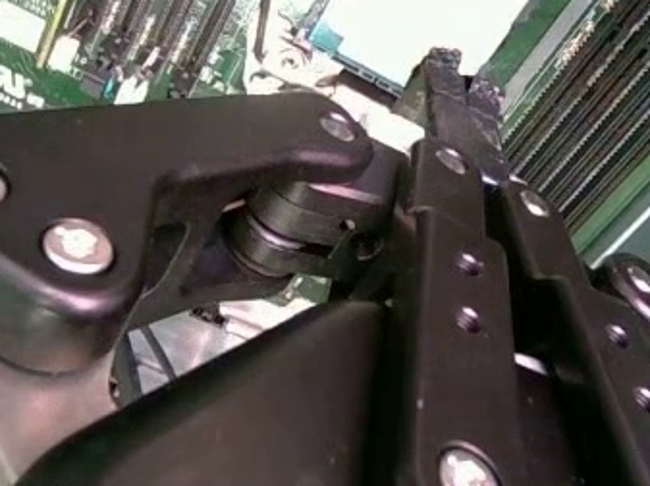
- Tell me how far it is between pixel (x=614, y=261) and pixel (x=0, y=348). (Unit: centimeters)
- 8.8 centimeters
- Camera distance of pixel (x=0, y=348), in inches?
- 2.8 inches
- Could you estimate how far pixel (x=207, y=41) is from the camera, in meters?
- 0.212 meters
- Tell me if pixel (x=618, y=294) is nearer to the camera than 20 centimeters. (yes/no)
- yes
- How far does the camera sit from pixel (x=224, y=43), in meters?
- 0.213 meters
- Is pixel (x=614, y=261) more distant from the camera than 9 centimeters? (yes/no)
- yes
